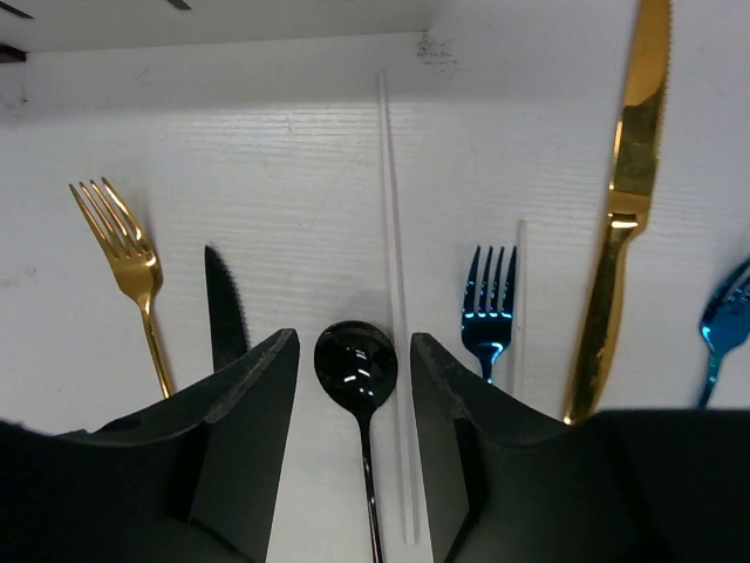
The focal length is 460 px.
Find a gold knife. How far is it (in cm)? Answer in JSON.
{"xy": [636, 135], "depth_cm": 19.8}
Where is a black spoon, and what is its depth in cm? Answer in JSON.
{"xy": [355, 357], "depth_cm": 20.0}
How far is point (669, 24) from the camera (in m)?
0.190
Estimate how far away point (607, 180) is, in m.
0.203
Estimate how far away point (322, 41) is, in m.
0.200
